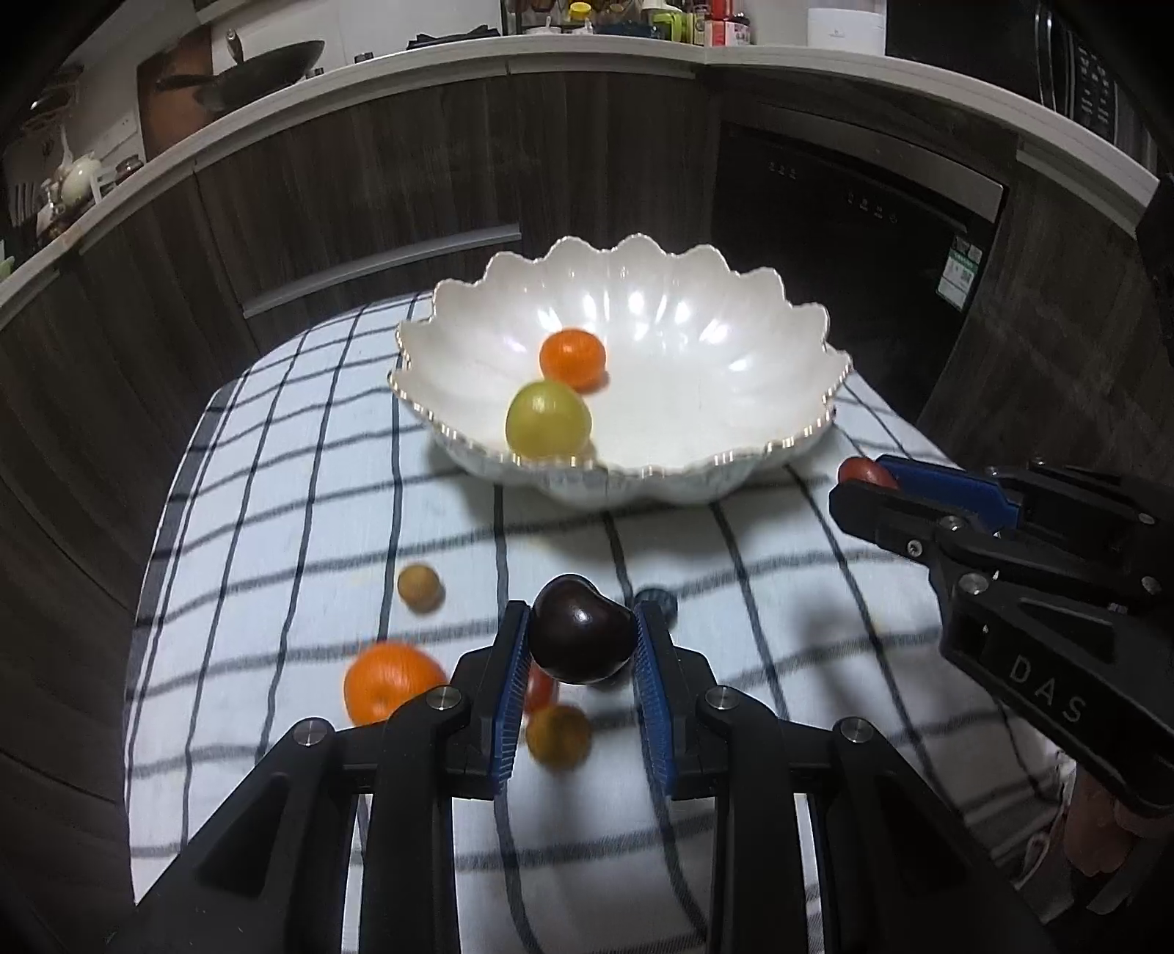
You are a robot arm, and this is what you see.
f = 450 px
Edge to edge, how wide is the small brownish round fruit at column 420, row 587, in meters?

0.026 meters

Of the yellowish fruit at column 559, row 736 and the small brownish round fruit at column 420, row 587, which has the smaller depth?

the yellowish fruit

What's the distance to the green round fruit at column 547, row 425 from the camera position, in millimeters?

229 millimeters

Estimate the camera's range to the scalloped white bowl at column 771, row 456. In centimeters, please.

19.6 centimeters

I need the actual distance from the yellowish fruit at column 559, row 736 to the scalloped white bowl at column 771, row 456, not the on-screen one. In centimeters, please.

15.2 centimeters

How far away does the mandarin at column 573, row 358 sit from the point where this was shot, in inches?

11.1 inches

